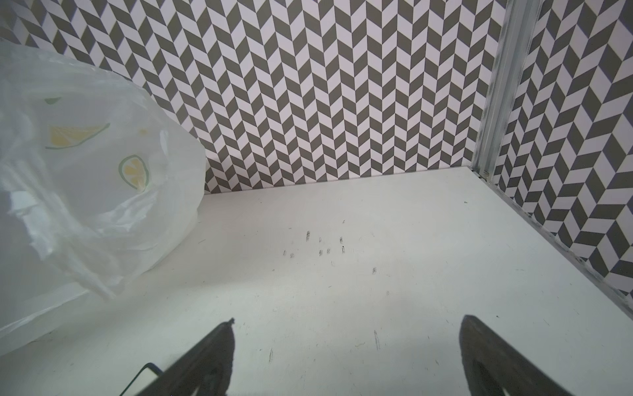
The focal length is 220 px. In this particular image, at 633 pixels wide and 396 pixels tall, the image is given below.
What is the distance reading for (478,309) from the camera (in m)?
0.225

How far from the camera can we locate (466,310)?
0.742ft

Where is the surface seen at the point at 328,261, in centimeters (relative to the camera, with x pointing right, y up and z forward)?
(0.6, -7.8, 29.6)

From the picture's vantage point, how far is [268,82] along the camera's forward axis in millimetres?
404

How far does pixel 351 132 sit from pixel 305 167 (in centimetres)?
12.1

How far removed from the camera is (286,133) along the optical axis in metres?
0.452

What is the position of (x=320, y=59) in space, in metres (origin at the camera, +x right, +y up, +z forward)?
(-0.007, 0.227, 0.386)

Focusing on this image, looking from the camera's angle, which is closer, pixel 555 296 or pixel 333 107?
pixel 555 296

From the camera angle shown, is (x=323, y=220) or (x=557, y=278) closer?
(x=557, y=278)

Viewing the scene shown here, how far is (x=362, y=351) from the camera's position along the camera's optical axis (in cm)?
20.4

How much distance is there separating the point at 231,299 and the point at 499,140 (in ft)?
1.749

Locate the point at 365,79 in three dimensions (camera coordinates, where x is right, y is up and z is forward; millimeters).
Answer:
(73, 203, 402)

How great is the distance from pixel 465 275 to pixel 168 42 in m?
0.547

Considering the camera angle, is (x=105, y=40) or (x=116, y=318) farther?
(x=105, y=40)

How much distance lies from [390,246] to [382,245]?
0.011 meters

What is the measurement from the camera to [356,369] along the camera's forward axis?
19.3 cm

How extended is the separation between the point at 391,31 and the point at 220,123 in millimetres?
347

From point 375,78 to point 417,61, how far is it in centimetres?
7.4

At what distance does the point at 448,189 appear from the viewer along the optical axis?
41.4cm

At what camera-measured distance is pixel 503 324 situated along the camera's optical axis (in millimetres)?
211

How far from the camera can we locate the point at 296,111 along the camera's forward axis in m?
0.430
